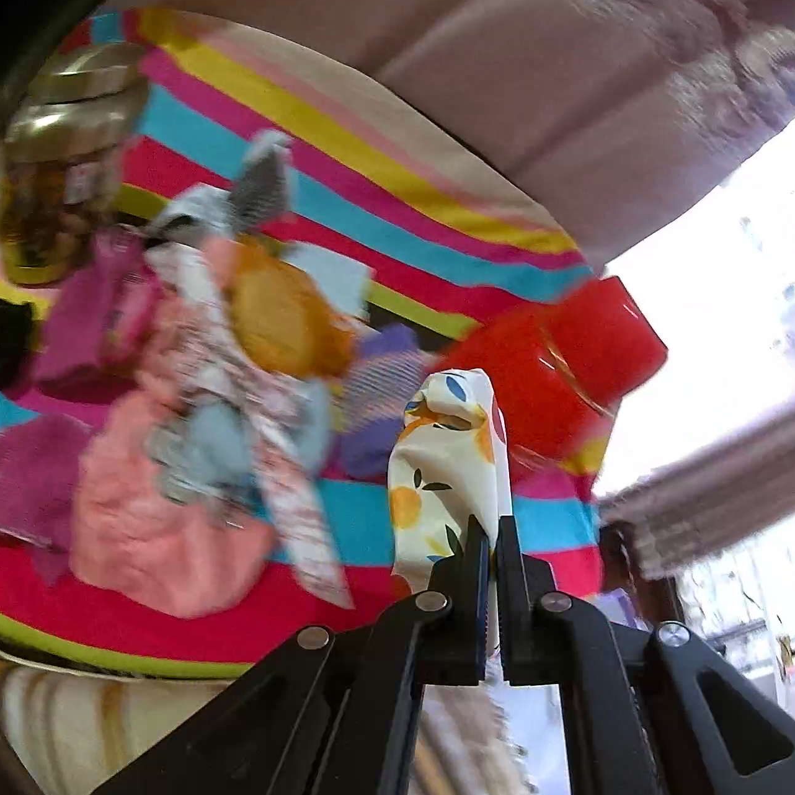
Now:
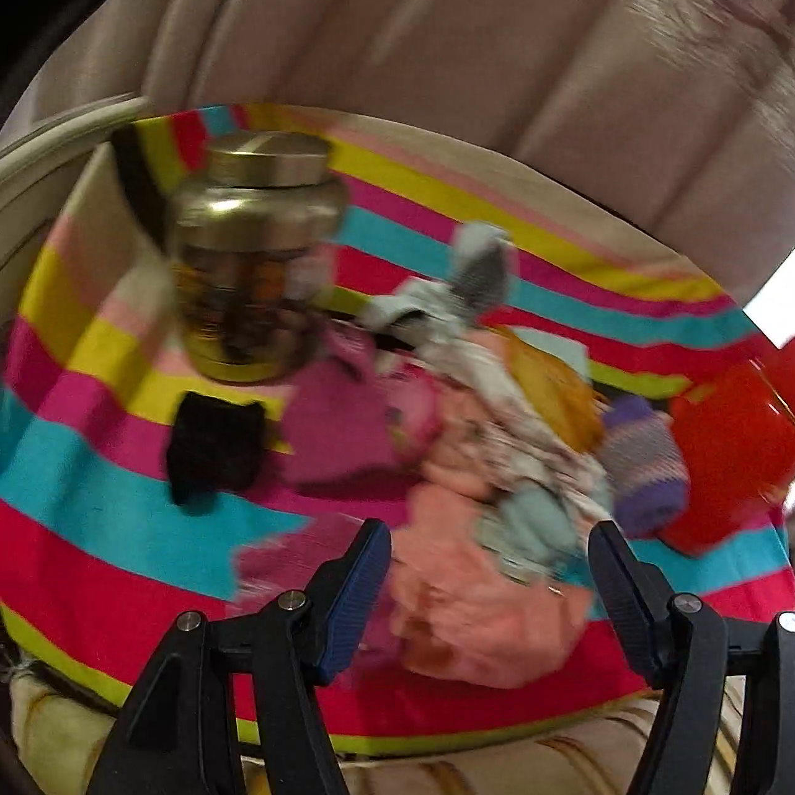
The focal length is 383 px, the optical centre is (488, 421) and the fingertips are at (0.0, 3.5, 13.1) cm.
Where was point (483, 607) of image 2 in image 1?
[142, 521]
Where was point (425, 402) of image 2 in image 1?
[139, 305]
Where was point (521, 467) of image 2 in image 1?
[204, 379]
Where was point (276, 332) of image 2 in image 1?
[58, 235]
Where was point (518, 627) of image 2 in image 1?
[178, 551]
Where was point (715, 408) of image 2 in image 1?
[480, 352]
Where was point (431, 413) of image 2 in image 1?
[144, 316]
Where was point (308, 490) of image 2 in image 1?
[48, 389]
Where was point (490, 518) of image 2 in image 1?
[175, 430]
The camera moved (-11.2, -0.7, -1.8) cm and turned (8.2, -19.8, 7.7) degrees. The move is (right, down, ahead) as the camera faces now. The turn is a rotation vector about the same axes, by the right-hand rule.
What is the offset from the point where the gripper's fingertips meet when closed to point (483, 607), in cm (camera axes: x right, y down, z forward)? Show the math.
In image 1: (142, 521)
Lens distortion: too large to triangulate
Depth ≈ 18.8 cm
Right of the camera ≈ -0.3 cm
Down from the camera ≈ 9.9 cm
Offset = (right, down, depth) − fingertips = (-0.3, 9.9, 18.8) − (0.0, 3.5, 13.1) = (-0.3, 6.4, 5.7) cm
Between the fingers? no
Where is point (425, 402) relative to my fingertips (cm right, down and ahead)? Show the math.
In image 1: (139, 305)
Lens distortion: too large to triangulate
Depth ≈ 23.9 cm
Right of the camera = (x − centre x) × depth / focal length = (425 − 488) × 23.9 / 383 = -3.9 cm
Down from the camera = (y − centre y) × depth / focal length = (402 − 421) × 23.9 / 383 = -1.2 cm
Offset = (right, down, depth) − fingertips = (-3.9, -1.2, 23.9) − (0.0, 3.5, 13.1) = (-3.9, -4.7, 10.8) cm
Between the fingers? no
